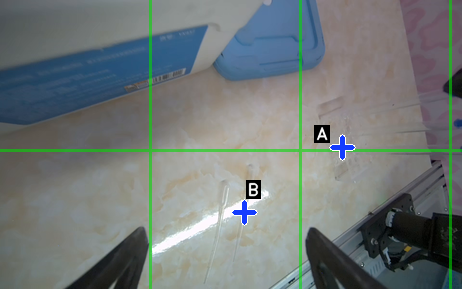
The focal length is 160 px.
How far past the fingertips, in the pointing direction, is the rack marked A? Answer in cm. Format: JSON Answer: {"result_cm": 24.8}
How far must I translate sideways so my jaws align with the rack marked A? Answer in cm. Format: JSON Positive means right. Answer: {"right_cm": 26.1}
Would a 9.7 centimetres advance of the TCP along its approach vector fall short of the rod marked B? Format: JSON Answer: {"result": true}
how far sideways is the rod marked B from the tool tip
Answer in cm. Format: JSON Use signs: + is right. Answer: {"right_cm": 3.4}
